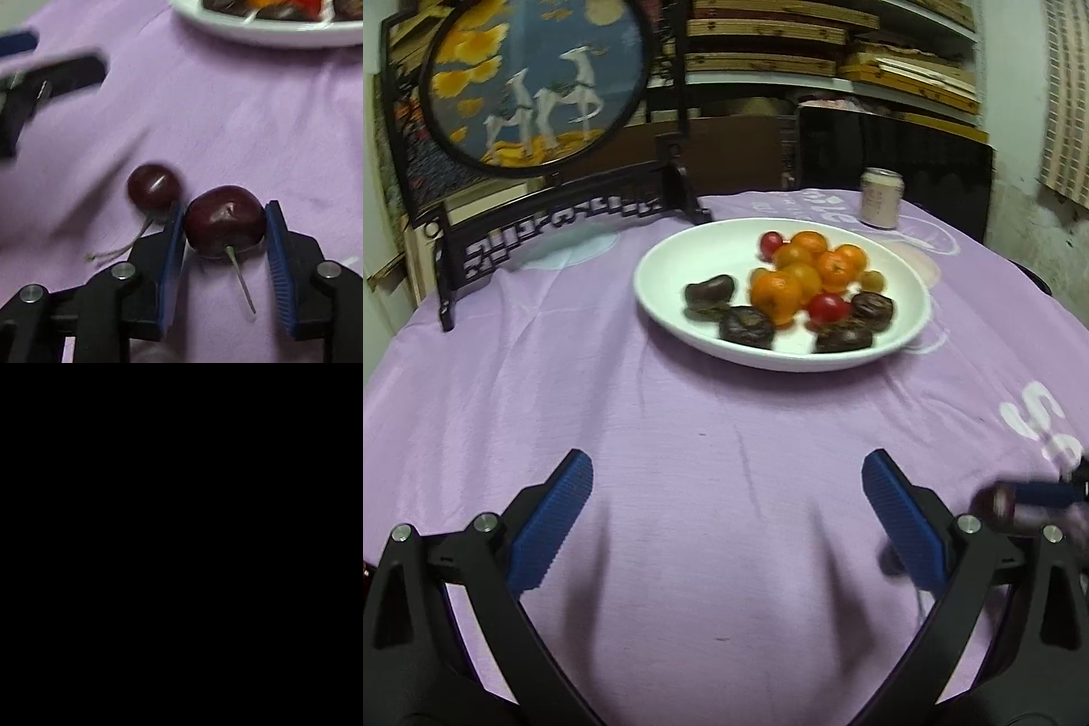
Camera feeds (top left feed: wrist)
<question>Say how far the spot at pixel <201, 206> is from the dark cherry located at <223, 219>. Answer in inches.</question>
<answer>0.4 in.</answer>
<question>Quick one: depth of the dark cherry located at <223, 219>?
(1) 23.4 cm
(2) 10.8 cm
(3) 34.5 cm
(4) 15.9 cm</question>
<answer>2</answer>
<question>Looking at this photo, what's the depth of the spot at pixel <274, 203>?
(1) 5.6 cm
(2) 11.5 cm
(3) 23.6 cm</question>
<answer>2</answer>
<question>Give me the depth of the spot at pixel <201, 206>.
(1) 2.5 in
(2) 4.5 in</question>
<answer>2</answer>
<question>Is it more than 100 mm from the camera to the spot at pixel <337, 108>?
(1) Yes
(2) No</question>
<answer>1</answer>
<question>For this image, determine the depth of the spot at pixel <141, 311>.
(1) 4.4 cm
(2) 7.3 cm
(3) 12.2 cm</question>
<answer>2</answer>
